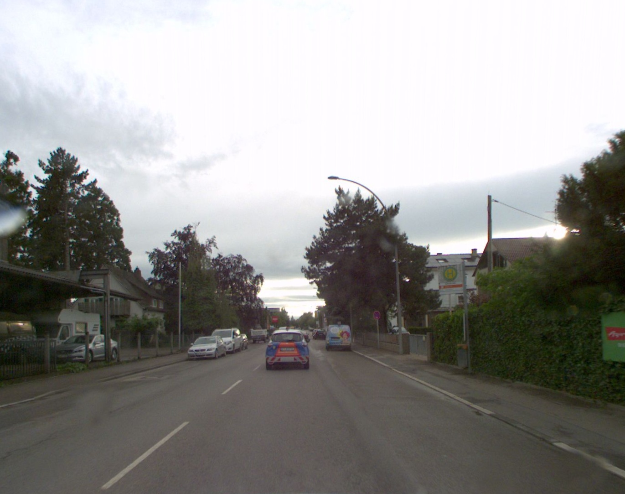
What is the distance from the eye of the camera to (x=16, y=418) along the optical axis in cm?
807

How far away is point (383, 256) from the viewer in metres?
33.3

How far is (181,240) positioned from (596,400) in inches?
2381

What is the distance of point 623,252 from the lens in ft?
26.1

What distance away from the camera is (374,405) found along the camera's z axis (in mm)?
8403

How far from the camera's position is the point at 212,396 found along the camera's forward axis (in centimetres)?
970

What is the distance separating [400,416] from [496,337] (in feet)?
19.9

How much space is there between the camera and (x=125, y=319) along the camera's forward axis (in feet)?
155

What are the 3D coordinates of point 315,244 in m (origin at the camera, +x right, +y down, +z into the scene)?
(0.10, -0.09, 37.87)

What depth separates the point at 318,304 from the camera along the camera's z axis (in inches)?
2793

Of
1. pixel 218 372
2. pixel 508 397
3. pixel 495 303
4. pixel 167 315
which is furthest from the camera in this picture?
pixel 167 315

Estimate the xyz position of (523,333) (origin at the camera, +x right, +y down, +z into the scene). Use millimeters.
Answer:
(4962, 2060, 10639)

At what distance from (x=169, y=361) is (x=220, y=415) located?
57.8ft

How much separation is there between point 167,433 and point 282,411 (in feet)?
7.60

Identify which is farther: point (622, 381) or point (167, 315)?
point (167, 315)

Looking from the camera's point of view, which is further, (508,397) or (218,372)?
(218,372)

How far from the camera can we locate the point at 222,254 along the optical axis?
202 feet

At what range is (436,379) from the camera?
1234 centimetres

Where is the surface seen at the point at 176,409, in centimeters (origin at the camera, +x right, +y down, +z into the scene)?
(-270, 313, 815)

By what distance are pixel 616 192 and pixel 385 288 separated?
28.0 meters

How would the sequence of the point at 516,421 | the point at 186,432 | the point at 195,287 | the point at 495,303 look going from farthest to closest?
the point at 195,287 → the point at 495,303 → the point at 516,421 → the point at 186,432

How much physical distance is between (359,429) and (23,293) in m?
24.7

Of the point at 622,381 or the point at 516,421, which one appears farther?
the point at 622,381
